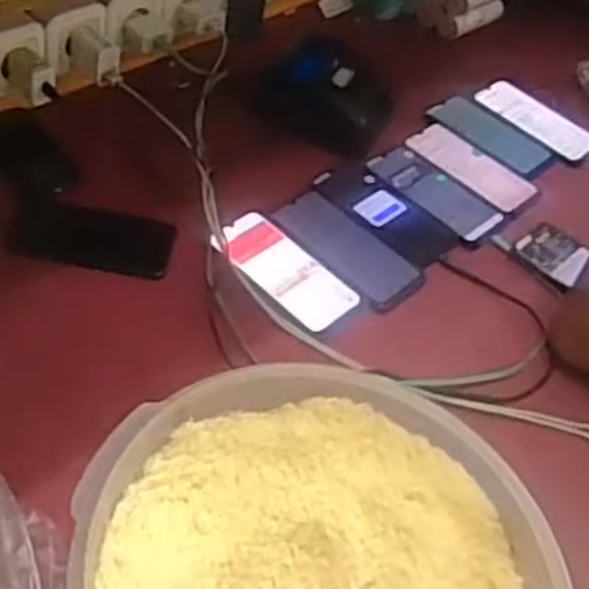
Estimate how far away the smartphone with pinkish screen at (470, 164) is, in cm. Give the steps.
Opposite edges: (418, 133), (526, 204)
Real size across the view ≈ 15.9 cm
Apparent size = √((526 - 418)² + (204 - 133)²) = 129 px
Focal length ≈ 880 px
Depth = focal length · real size / apparent size = 880 · 15.9 / 129 = 108.5 cm
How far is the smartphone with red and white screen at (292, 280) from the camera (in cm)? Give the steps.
Opposite edges: (227, 227), (340, 321)
Real size across the view ≈ 15.2 cm
Apparent size = √((340 - 227)² + (321 - 227)²) = 147 px
Depth = focal length · real size / apparent size = 880 · 15.2 / 147 = 91.0 cm
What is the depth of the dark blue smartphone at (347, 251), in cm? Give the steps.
Opposite edges: (288, 204), (405, 298)
Real size across the view ≈ 16.2 cm
Apparent size = √((405 - 288)² + (298 - 204)²) = 150 px
Depth = focal length · real size / apparent size = 880 · 16.2 / 150 = 95.0 cm
